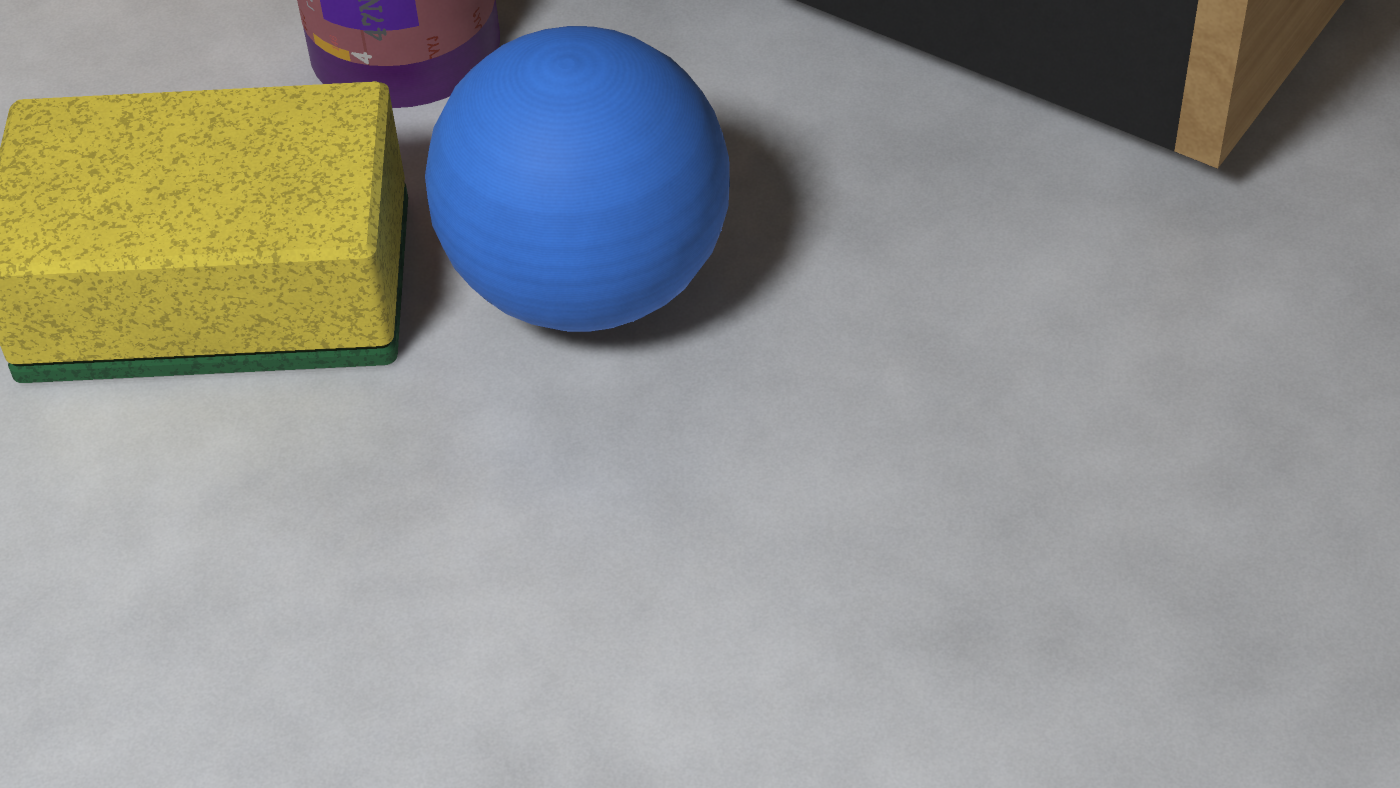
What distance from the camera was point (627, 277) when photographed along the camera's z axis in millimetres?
538

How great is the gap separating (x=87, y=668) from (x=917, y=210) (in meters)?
0.235

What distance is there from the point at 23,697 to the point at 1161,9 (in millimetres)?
309

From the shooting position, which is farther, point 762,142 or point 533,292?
point 762,142

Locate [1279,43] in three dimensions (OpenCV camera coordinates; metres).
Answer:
(0.146, -0.088, 0.590)

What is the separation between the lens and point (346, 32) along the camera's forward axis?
61.7 cm

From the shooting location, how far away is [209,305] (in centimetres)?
55.4

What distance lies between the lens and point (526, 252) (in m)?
0.532

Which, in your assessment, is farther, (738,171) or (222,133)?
(738,171)

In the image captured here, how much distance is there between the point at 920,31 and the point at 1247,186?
0.310 feet

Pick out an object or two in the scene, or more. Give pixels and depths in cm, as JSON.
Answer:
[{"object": "sponge", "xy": [201, 232], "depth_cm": 54.8}]

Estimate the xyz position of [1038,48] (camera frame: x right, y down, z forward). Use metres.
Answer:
(0.087, -0.088, 0.600)

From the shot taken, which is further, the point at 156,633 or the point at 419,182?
the point at 419,182

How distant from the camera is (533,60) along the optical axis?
53.6 centimetres

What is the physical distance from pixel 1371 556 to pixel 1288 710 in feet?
0.156

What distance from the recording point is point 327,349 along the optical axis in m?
0.569

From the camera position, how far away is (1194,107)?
580 millimetres

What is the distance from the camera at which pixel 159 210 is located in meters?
0.554
